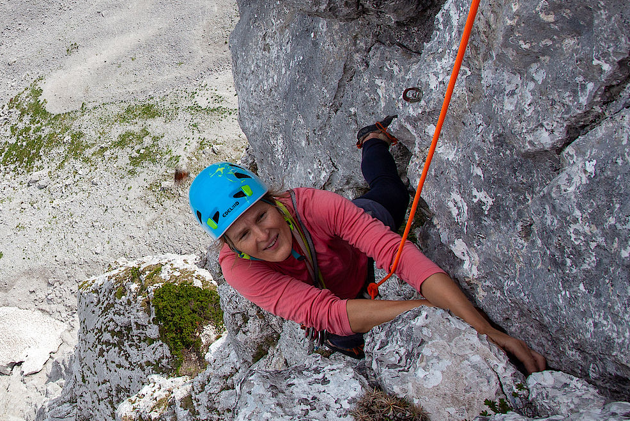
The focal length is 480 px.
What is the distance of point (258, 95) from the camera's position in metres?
10.4

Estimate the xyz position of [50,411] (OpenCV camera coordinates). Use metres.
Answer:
(-7.92, 6.02, 15.07)

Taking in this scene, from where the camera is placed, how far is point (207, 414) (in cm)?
918

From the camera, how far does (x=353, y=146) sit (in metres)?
7.93

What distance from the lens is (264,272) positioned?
4.96 m

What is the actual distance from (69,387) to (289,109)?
11.9 meters

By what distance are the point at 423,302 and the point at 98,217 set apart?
76.8 ft

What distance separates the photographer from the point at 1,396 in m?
21.5

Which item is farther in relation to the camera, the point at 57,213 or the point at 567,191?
the point at 57,213

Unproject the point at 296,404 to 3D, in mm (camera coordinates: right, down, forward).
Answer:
(-164, 1713, 4371)

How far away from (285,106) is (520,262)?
257 inches

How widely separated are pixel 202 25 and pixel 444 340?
1071 inches

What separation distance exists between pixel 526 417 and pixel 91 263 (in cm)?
2418

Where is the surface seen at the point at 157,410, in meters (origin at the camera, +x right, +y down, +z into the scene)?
(-3.16, 4.01, 10.02)

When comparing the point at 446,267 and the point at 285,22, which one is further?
the point at 285,22

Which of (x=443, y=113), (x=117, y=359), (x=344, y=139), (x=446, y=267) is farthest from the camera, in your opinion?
(x=117, y=359)

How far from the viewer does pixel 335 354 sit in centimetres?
549

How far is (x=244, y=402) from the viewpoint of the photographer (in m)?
4.45

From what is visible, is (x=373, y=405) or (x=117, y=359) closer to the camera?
(x=373, y=405)

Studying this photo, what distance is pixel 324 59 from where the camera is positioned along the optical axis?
819 centimetres

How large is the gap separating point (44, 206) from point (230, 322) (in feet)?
63.9

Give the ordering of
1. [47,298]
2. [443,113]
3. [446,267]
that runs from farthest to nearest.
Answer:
[47,298]
[446,267]
[443,113]

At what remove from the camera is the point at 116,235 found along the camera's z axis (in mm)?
24295
